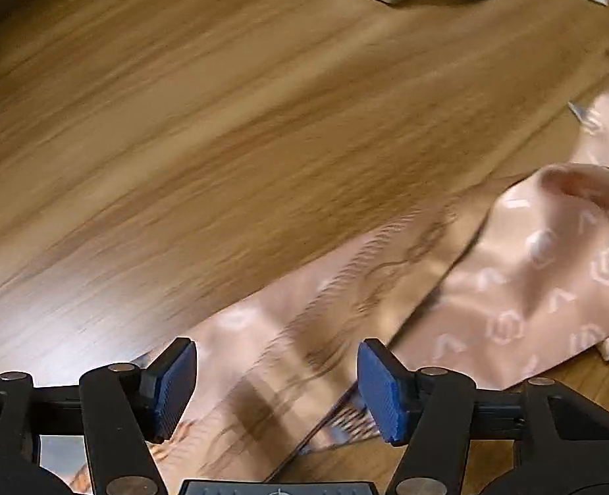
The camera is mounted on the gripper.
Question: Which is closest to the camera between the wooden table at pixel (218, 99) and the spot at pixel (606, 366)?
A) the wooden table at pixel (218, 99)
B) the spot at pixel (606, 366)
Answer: B

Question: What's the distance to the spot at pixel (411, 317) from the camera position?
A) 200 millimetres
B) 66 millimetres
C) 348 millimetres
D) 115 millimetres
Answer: A

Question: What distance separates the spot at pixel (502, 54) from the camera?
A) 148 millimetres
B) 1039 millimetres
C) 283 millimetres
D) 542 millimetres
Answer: C

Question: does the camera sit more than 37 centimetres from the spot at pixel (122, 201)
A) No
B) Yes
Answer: A

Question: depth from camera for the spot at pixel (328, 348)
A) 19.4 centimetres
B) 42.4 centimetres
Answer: A

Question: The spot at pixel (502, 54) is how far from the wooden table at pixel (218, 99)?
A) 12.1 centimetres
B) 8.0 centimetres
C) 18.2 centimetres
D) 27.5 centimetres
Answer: C

